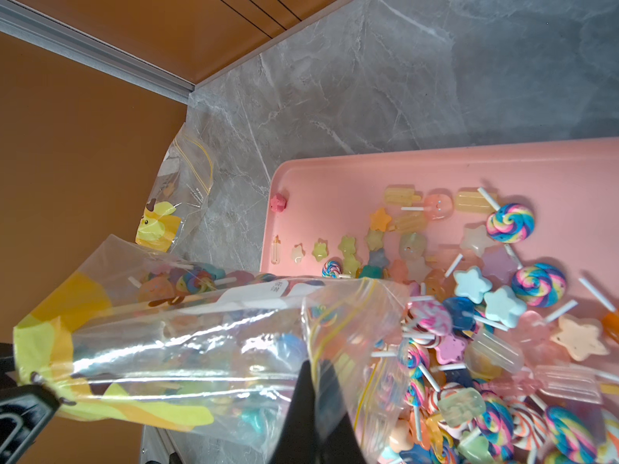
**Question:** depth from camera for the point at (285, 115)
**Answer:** 36.8 cm.

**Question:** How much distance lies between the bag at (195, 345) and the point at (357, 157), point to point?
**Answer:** 20.7 cm.

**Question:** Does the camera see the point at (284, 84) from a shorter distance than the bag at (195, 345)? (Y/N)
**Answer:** N.

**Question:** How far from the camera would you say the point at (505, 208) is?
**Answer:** 17.3 cm.

